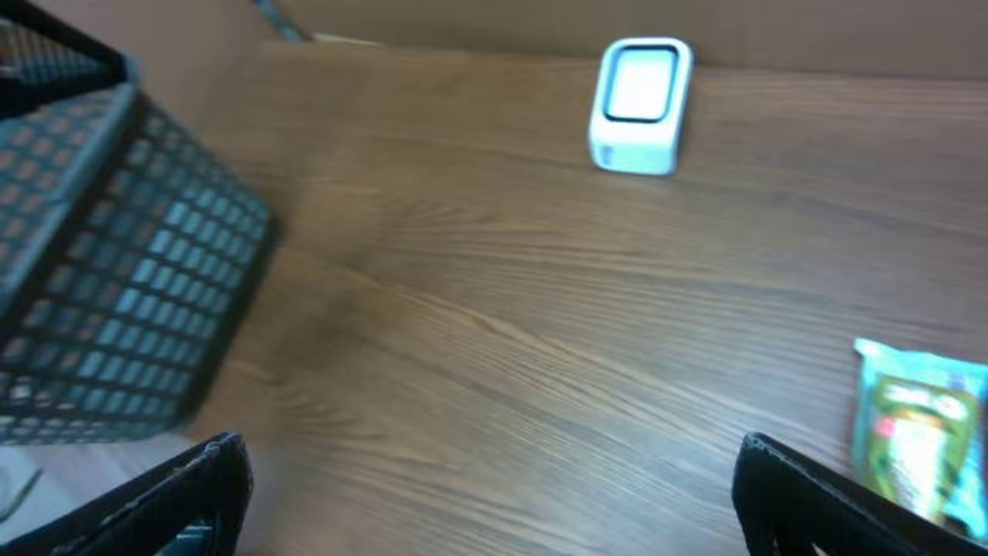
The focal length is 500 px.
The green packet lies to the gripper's right.
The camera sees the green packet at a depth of 35.1 centimetres.
